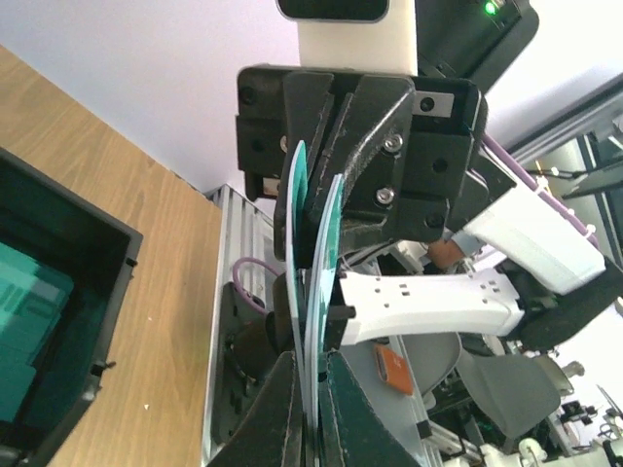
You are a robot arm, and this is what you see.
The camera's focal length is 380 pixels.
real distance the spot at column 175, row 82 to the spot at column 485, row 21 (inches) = 17
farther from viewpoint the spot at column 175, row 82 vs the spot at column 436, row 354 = spot at column 436, row 354
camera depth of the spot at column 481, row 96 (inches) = 6
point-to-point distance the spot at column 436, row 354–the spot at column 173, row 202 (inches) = 30
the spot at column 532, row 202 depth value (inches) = 12
